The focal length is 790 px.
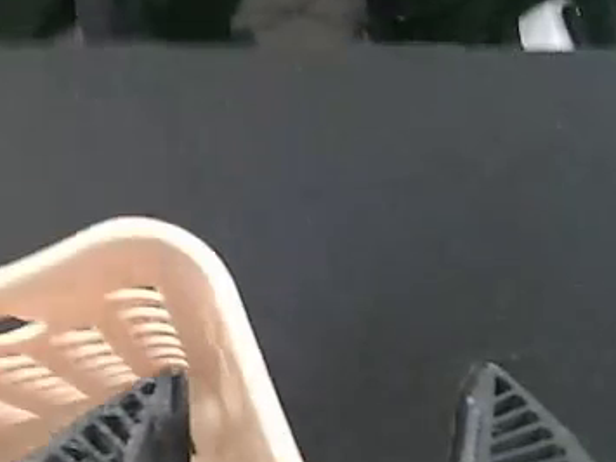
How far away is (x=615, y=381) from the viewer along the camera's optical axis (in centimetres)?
29.9

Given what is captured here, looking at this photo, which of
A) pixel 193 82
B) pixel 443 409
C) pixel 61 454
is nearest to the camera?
pixel 61 454

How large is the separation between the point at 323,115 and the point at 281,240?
0.233ft

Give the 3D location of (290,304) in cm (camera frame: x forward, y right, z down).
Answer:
(31.6, -0.7, 3.0)

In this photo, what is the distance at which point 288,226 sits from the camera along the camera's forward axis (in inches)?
13.24

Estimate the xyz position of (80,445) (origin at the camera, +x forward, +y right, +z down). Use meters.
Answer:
(0.103, -0.031, 0.029)

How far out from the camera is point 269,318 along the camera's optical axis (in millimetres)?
312

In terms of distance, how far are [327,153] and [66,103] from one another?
128 mm

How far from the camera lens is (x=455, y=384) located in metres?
0.298

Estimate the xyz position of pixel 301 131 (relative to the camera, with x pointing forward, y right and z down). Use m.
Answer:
(0.365, -0.003, -0.046)

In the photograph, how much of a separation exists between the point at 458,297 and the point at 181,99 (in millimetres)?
159

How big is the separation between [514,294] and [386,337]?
0.054m

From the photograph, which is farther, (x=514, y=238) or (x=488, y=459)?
(x=514, y=238)

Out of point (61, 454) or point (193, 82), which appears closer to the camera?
point (61, 454)

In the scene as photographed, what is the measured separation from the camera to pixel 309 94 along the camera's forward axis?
1.236 ft

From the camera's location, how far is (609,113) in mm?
367

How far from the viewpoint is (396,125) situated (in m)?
0.366

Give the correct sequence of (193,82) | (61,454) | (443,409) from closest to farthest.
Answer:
(61,454) < (443,409) < (193,82)

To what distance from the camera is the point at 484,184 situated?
348 millimetres

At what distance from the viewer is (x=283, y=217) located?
1.112 feet

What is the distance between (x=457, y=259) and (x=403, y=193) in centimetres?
3.8

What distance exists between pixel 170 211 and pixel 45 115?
84 millimetres
